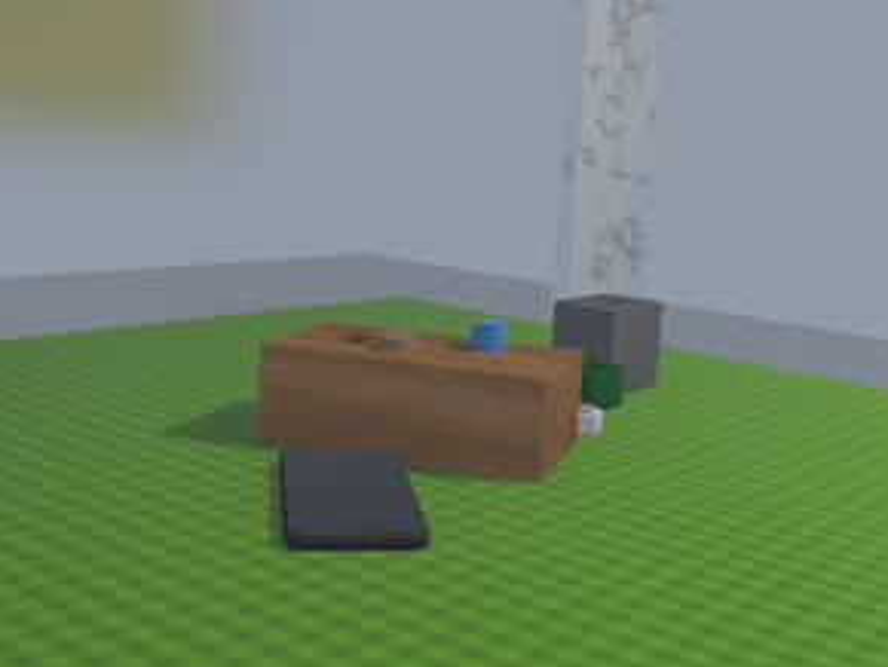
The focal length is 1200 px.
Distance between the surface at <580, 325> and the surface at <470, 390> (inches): 10.0 inches
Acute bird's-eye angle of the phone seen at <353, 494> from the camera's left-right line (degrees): 81 degrees
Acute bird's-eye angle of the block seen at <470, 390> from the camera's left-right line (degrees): 19 degrees
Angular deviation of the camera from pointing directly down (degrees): 80 degrees
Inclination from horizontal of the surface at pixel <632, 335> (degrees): 90 degrees
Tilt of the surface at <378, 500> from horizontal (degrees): 0 degrees
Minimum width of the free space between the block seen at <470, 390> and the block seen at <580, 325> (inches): 5.6 inches
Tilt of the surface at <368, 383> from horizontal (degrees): 90 degrees
